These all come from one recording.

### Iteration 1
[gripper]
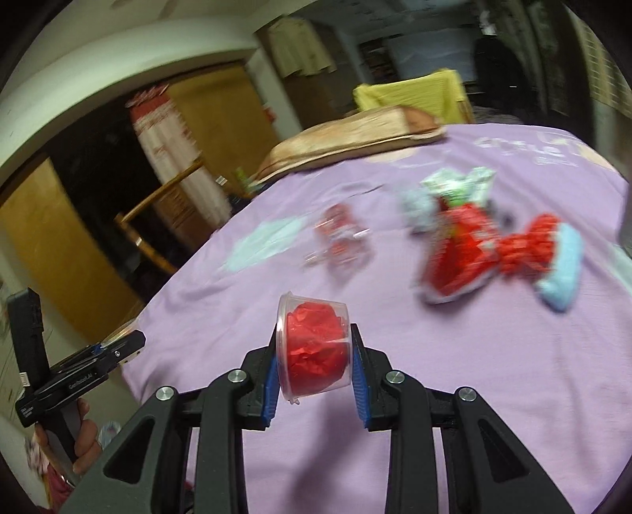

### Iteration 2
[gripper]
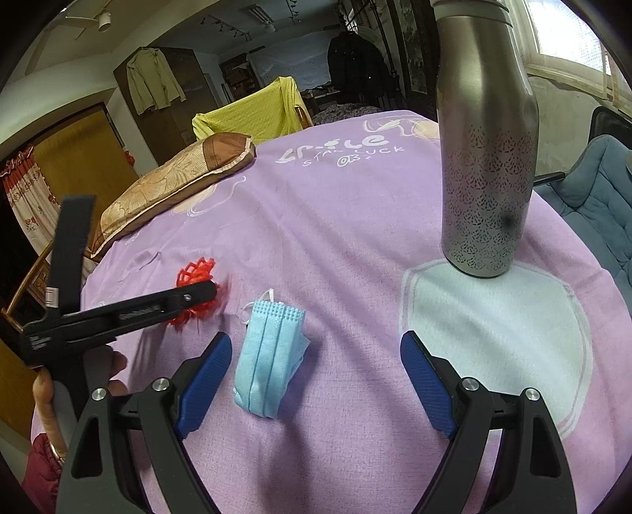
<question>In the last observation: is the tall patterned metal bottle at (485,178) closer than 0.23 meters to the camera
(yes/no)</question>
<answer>yes</answer>
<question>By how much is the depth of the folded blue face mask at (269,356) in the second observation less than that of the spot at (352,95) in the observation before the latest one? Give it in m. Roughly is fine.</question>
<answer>2.23</answer>
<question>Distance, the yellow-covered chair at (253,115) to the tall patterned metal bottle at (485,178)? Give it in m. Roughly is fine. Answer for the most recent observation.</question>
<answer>1.22</answer>
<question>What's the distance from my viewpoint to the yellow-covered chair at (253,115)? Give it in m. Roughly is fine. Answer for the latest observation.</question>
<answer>1.00</answer>
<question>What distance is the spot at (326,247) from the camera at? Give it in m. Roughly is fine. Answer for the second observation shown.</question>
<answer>0.23</answer>
